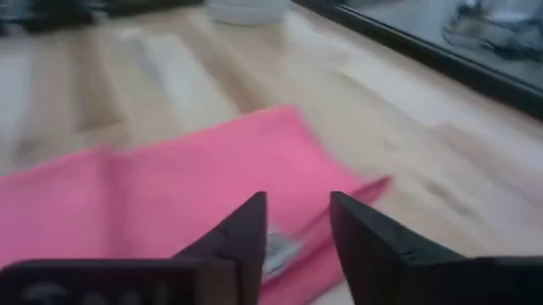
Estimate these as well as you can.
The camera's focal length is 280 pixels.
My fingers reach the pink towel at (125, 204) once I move 4 inches left, 2 inches down and 2 inches forward.
